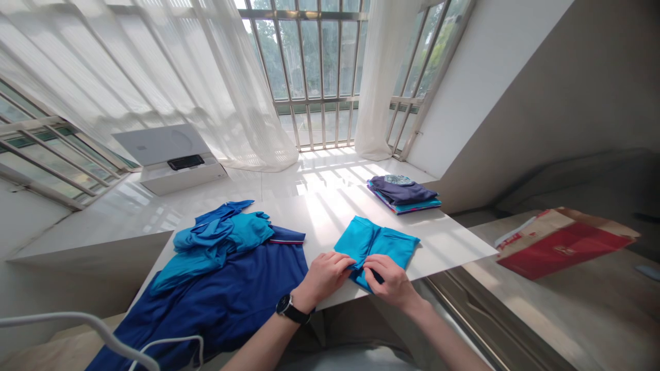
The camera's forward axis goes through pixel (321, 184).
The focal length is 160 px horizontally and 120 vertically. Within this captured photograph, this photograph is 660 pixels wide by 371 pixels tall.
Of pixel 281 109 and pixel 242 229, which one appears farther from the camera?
pixel 281 109

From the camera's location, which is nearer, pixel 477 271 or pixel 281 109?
pixel 477 271

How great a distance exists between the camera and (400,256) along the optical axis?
417mm

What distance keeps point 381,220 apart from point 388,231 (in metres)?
0.063

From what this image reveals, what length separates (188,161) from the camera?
37.94 inches

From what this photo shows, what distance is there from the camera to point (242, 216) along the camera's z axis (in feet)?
1.736

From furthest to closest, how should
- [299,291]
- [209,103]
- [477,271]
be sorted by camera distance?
[209,103]
[477,271]
[299,291]

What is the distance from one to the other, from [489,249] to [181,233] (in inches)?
35.27

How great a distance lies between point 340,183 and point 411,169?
494 millimetres

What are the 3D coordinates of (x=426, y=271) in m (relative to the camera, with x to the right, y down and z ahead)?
(0.262, 0.287, 0.398)

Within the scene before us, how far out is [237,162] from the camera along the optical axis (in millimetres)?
1113

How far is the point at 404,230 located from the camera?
0.502 metres

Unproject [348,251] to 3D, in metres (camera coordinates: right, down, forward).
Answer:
(0.071, 0.232, 0.421)

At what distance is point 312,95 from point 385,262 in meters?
1.115

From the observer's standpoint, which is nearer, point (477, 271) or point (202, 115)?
point (477, 271)

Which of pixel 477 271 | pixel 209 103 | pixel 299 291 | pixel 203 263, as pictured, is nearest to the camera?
pixel 299 291

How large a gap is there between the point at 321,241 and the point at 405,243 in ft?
0.771

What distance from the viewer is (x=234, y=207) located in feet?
2.001

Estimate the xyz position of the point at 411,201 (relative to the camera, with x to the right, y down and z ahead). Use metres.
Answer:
(0.296, 0.072, 0.525)

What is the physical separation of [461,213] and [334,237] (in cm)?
124.3

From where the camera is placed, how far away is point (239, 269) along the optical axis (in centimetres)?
40.4

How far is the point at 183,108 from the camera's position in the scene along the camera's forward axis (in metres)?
0.823

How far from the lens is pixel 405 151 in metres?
1.007
